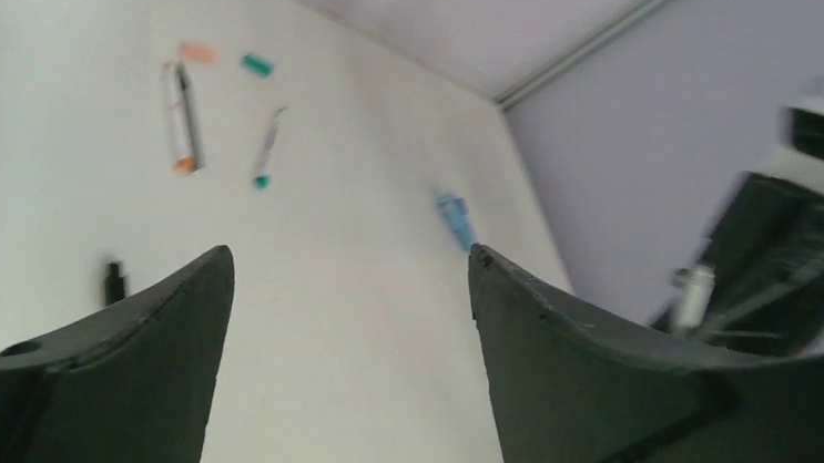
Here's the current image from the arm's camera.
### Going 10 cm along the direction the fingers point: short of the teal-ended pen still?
yes

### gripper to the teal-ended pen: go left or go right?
left

